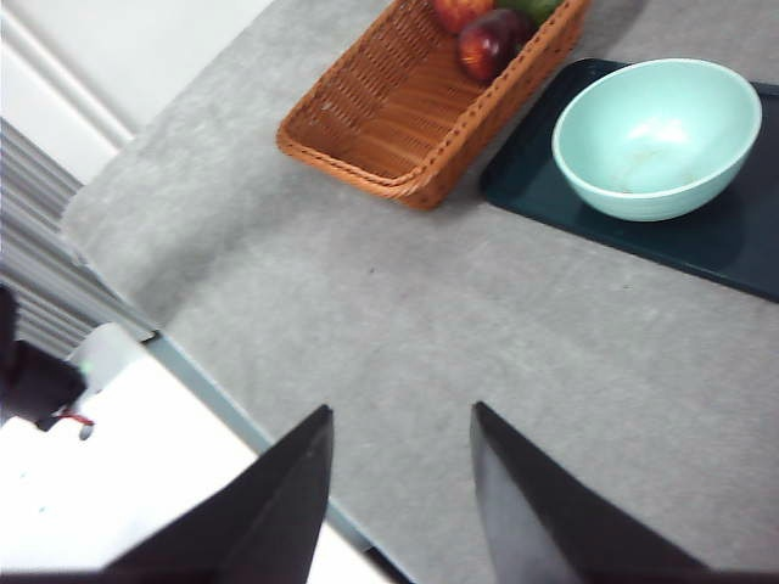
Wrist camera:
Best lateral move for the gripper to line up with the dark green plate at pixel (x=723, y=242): right.
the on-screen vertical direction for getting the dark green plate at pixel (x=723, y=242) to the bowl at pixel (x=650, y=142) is up
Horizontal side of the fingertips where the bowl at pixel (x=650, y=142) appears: right
